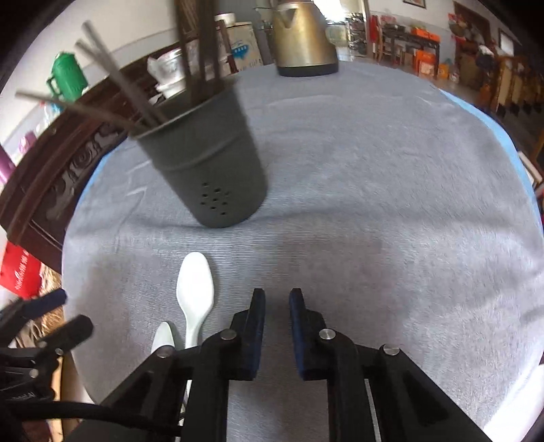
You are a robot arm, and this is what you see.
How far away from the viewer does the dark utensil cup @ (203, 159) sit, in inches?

I'd estimate 4.5 in.

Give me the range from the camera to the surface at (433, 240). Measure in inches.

The surface at (433, 240) sits about 5.1 in away.

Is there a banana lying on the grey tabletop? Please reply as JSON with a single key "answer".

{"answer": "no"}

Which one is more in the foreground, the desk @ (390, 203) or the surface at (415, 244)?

It looks like the surface at (415, 244) is nearer.

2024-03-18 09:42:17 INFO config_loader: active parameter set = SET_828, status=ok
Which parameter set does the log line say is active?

The active parameter set is SET_828.

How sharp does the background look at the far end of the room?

Slightly soft and blurry

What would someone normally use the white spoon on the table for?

A spoon is normally used for eating, stirring or serving food.

